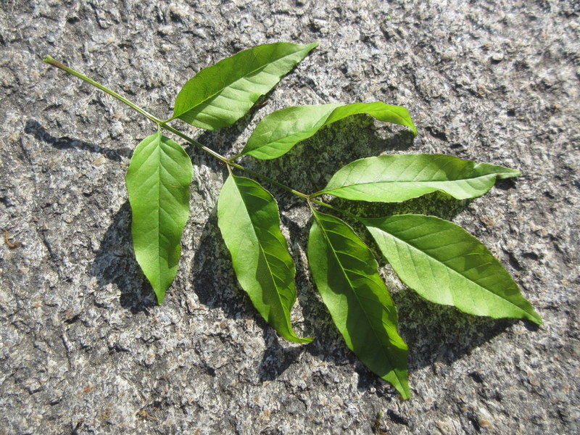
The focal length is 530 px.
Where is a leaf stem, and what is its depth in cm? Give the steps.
Position in the image: (170, 127)
Opposite edges: (46, 58), (317, 201)
Span in the image = √((317 - 46)² + (201 - 58)²) = 306 px
Real span ≈ 14.3 cm
Distance = focal length × real span / span in the image = 530 × 14.3 / 306 = 24.8 cm
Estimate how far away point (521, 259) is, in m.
0.25
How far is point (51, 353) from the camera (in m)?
0.24
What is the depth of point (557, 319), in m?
0.24
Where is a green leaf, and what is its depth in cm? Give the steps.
Position in the image: (413, 177)
Opposite edges: (315, 193), (520, 173)
Span in the image = √((520 - 315)² + (193 - 173)²) = 206 px
Real span ≈ 9.1 cm
Distance = focal length × real span / span in the image = 530 × 9.1 / 206 = 23.4 cm
